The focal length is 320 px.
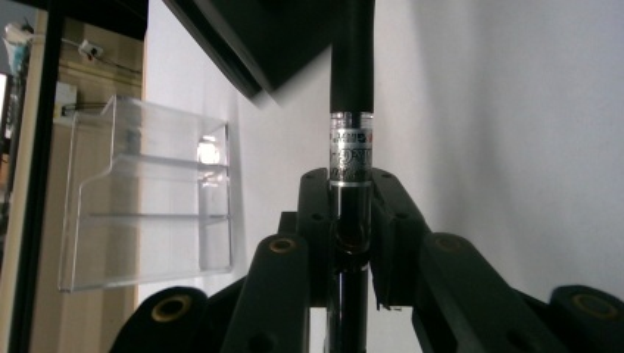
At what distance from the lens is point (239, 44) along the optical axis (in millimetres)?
95

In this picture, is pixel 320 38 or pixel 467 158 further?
pixel 467 158

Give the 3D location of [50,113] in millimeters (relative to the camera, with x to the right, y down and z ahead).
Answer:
(-1081, -260, 1308)

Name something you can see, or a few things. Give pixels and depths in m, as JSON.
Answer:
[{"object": "black pen", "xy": [351, 111], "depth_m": 0.085}]

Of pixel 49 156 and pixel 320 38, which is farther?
pixel 49 156

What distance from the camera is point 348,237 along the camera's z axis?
8.8 cm

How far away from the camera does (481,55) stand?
127mm

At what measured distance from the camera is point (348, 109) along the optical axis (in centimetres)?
8.5

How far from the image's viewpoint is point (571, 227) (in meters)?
0.103

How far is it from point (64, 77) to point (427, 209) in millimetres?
1856

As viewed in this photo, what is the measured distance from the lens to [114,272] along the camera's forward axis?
0.194 metres

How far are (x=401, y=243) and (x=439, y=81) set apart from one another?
0.304 ft

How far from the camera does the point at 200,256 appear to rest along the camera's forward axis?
234 mm

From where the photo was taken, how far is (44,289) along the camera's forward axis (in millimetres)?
1115

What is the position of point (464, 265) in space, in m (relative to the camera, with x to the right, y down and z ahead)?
(0.031, 0.018, 0.064)

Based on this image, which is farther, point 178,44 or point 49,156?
point 49,156

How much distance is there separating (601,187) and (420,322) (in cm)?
7.6

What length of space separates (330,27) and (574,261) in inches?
4.12
